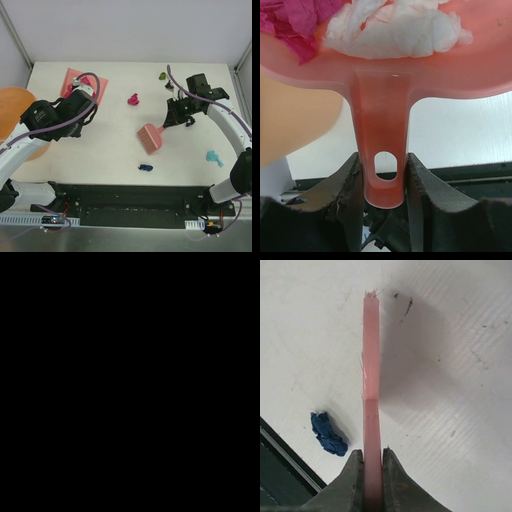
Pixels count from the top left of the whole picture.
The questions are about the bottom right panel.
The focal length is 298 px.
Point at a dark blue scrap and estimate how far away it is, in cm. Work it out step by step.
Location: (328, 433)
Edges: (313, 411), (341, 456)
Apparent size = sqrt((341 - 313)**2 + (456 - 411)**2) = 53 px
Physical size ~ 6.3 cm
Depth = focal length * physical size / apparent size = 298 * 6.3 / 53 = 35.4 cm
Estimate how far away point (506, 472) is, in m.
0.278
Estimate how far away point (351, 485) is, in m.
0.096
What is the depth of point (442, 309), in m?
0.262
